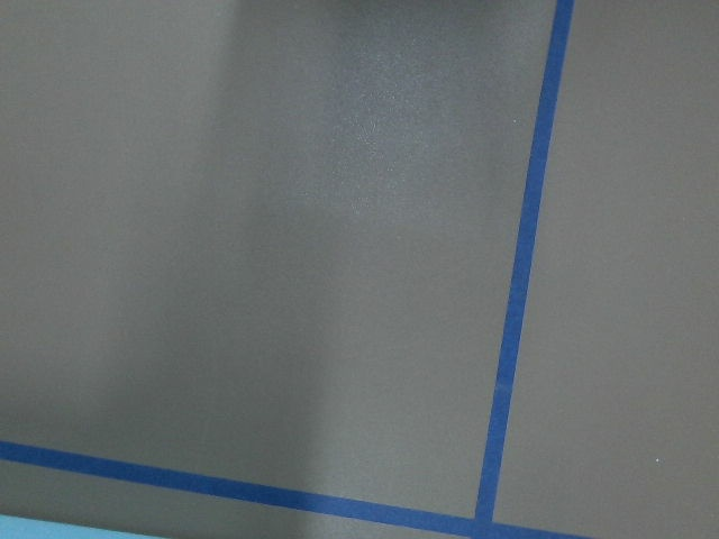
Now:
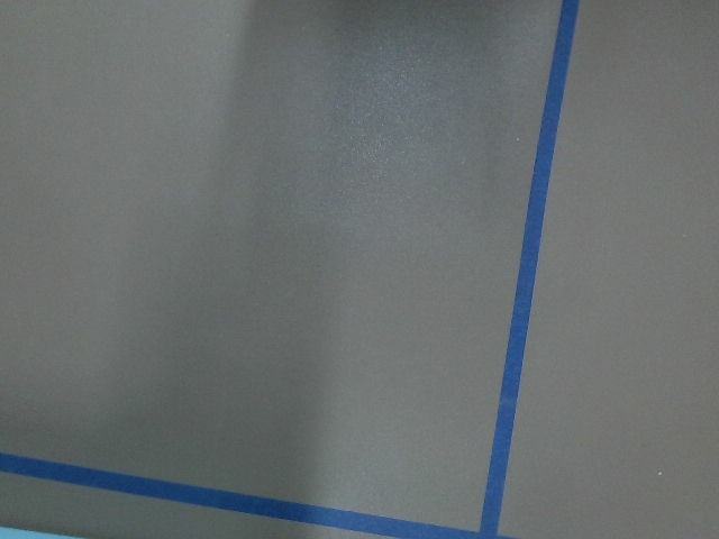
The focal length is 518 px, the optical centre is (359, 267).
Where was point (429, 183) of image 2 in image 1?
[424, 165]
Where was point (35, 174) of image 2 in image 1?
[22, 156]
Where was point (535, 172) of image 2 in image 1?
[532, 154]
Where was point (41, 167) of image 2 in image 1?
[28, 149]
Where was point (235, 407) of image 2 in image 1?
[227, 392]
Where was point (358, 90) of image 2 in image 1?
[352, 70]
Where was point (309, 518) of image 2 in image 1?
[303, 505]
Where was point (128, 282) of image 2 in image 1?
[118, 266]
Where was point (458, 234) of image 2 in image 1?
[454, 217]
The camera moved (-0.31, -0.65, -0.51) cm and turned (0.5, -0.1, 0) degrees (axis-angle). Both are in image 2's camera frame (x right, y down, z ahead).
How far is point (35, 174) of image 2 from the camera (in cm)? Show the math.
Match in image 1: (22, 156)
Lens distortion: small
Without the rotation = (22, 156) rotated by (-0.5, 0.1, 0) degrees = (24, 161)
Parallax in y = 161 - 174 = -13 px
Pixels from centre = 161 - 267 = -106 px
Depth = (focal length · move down - pixels from centre · move ahead) / parallax = (518 · (-0.65) - (-106) · (-0.51)) / (-13) = (-336.7 - 54.06) / (-13) = -390.76 / (-13) = 30.1 cm
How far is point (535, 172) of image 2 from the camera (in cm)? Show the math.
Match in image 1: (532, 154)
Lens distortion: small
Without the rotation = (532, 154) rotated by (-0.5, 0.1, 0) degrees = (533, 159)
Parallax in y = 159 - 172 = -13 px
Pixels from centre = 159 - 267 = -108 px
Depth = (focal length · move down - pixels from centre · move ahead) / parallax = (518 · (-0.65) - (-108) · (-0.51)) / (-13) = (-336.7 - 55.08) / (-13) = -391.78 / (-13) = 30.1 cm
